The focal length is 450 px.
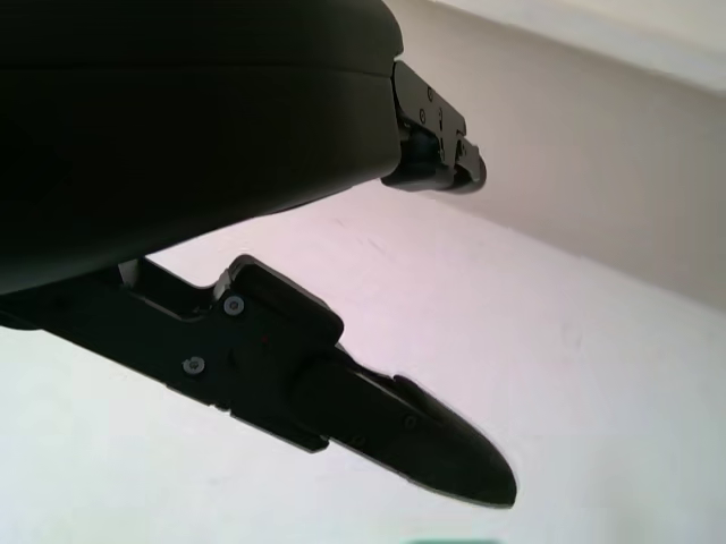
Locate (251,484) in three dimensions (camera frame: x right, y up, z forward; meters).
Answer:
(-0.081, -0.157, 0.320)

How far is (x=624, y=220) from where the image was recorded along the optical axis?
535 mm

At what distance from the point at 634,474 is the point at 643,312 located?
0.23 metres

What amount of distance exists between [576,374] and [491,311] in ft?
0.32

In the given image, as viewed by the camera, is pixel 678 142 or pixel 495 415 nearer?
pixel 495 415

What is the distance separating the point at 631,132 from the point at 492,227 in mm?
186

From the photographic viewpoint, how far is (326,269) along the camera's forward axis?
18.70 inches

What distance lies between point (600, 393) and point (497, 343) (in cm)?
9.8

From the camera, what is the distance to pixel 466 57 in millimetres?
521

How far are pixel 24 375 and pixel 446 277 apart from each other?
401 millimetres

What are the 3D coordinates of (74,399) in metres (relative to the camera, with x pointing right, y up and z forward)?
(-0.234, -0.107, 0.357)

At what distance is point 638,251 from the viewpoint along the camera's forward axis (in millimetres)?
539

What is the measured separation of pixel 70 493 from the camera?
310 mm

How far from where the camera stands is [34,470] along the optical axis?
0.32 metres

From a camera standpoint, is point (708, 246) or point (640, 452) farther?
point (708, 246)

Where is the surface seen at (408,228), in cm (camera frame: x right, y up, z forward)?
(5.7, 4.9, 54.9)

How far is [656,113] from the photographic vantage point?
488mm

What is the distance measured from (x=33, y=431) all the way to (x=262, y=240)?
0.26 meters

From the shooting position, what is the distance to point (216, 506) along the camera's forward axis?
1.024 feet

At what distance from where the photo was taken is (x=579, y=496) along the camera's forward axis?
313 millimetres

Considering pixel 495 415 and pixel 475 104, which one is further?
pixel 475 104
